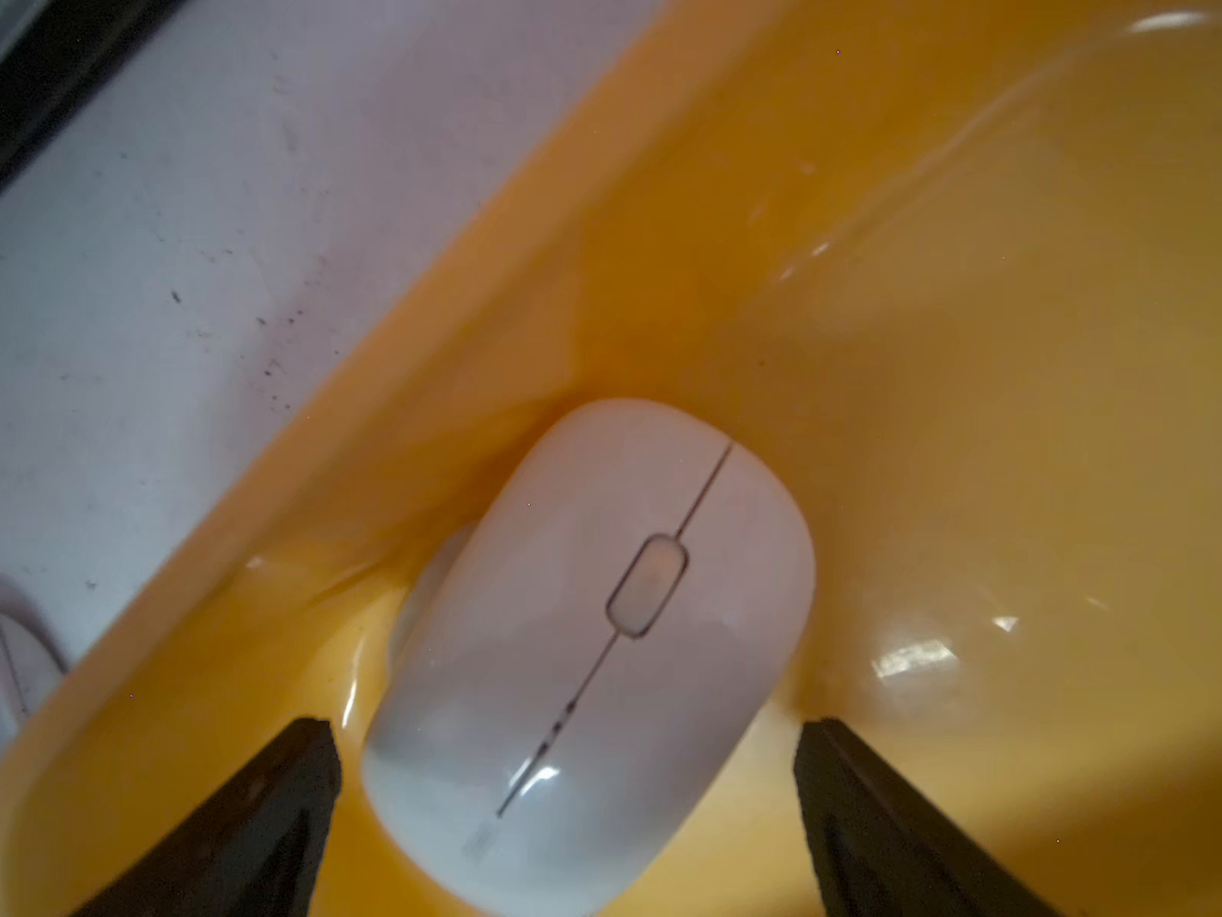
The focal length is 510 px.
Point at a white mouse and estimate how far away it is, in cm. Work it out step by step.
Position in the image: (602, 641)
Edge pixels: (449, 572), (729, 755)
Span in pixels = √((729 - 449)² + (755 - 572)²) = 334 px
True span ≈ 5.5 cm
Distance = focal length × true span / span in pixels = 510 × 5.5 / 334 = 8.4 cm
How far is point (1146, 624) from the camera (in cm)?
9.2
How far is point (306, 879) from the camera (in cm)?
8.5
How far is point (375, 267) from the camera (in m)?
0.120
